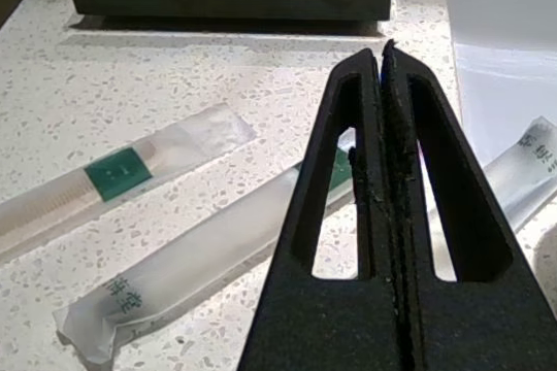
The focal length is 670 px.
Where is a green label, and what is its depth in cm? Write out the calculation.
Pixel: (120, 171)
Endpoints: (94, 185), (140, 159)
Apparent span = √((140 − 94)² + (185 − 159)²) = 53 px
Physical span ≈ 2.8 cm
Depth = focal length × physical span ÷ apparent span = 670 × 2.8 ÷ 53 = 35.4 cm
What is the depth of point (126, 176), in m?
0.355
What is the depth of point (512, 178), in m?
0.331
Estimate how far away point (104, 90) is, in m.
0.415
